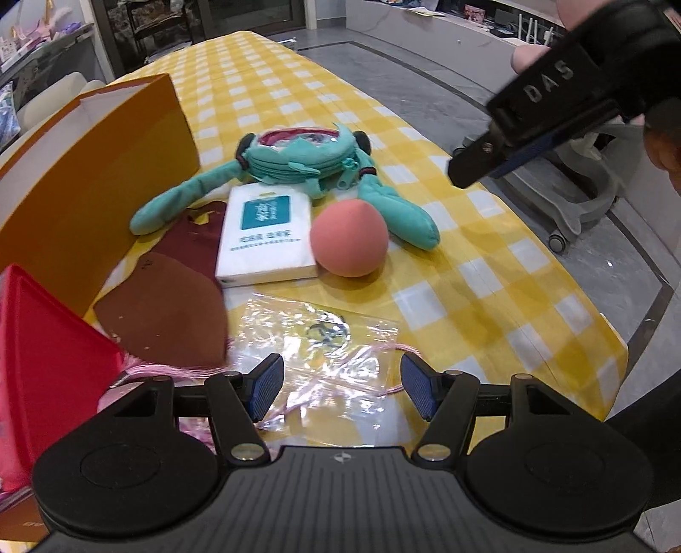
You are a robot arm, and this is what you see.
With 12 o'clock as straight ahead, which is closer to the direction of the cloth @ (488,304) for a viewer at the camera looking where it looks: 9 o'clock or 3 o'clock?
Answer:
3 o'clock
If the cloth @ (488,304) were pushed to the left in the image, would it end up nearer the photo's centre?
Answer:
yes
